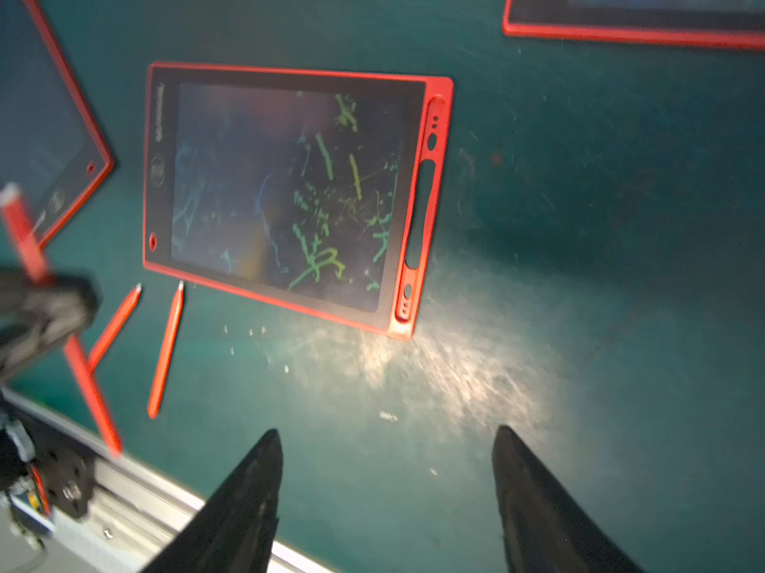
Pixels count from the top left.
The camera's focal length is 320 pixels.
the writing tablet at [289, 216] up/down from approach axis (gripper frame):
up 2.2 cm
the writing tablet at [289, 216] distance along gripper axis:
14.9 cm
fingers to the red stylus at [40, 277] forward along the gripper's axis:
3.6 cm
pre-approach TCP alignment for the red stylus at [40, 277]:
left 12.3 cm / up 3.6 cm
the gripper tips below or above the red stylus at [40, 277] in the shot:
below
